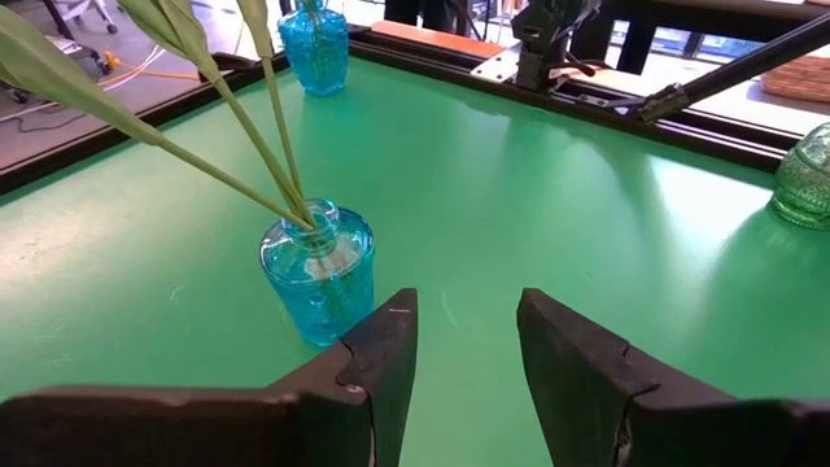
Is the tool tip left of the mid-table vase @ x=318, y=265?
nope
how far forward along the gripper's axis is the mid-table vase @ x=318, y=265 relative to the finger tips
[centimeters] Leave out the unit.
13.1
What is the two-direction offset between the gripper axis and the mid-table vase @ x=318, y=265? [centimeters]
left by 7.0, down by 4.4
